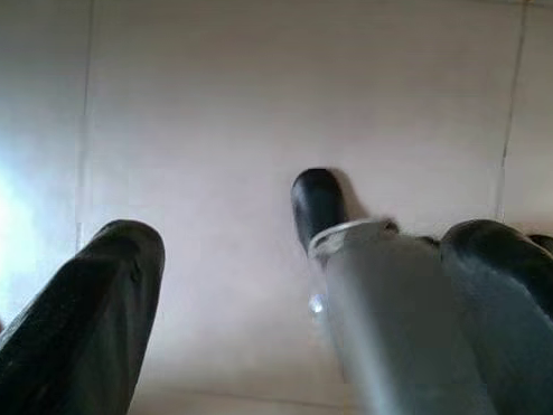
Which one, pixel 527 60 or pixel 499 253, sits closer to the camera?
pixel 499 253

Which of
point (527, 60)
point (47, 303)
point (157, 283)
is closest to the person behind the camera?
point (47, 303)

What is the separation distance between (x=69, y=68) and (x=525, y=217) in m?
0.651

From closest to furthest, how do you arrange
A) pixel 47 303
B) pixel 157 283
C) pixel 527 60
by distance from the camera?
pixel 47 303 < pixel 157 283 < pixel 527 60

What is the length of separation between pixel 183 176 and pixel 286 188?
0.142 m

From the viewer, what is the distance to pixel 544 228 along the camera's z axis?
0.617m

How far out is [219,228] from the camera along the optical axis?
62.5 cm

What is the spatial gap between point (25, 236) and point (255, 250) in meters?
0.328

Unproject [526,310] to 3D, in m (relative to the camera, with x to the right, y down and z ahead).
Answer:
(0.040, 0.016, 0.070)

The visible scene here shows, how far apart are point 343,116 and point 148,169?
0.898 feet

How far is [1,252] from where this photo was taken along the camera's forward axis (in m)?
0.639

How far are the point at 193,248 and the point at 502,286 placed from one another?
1.884 feet

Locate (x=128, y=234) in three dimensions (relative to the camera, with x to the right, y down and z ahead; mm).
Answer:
(-29, 5, 88)

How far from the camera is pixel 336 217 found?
59.7cm

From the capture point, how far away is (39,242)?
63.5 cm

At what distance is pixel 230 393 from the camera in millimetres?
645

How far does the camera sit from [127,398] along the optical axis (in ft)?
0.275

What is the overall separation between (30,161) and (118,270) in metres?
0.640

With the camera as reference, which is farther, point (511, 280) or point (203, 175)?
point (203, 175)

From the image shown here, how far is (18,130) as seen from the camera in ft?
2.038

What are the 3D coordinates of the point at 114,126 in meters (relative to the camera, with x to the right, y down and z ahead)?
(-0.219, -0.109, 0.616)

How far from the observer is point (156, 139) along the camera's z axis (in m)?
0.616
